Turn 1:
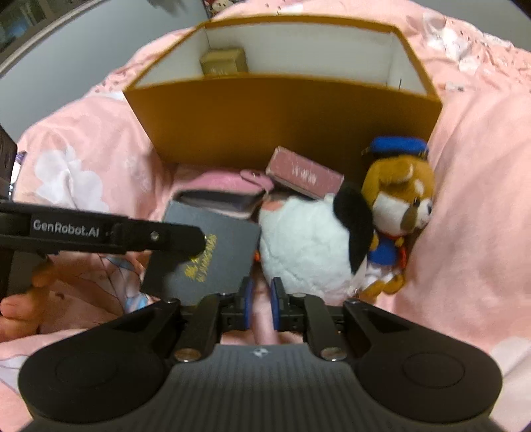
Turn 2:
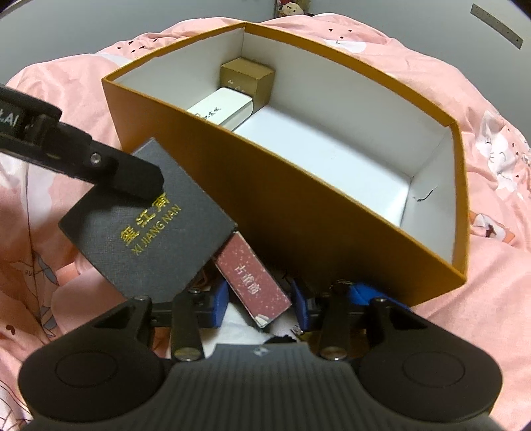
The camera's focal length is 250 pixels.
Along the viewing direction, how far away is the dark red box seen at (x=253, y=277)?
5.1 inches.
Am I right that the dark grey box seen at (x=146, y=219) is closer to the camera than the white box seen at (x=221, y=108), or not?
Yes.
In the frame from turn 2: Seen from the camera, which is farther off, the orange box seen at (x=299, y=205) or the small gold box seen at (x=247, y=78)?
The small gold box.
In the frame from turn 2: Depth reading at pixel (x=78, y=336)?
2.1 inches.
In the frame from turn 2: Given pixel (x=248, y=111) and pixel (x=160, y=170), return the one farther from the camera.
Pixel (x=248, y=111).
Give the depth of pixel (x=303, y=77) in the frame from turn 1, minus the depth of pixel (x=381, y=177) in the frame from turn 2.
-5.1 inches.
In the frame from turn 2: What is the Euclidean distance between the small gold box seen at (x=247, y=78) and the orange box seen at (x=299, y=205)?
8.7 inches.
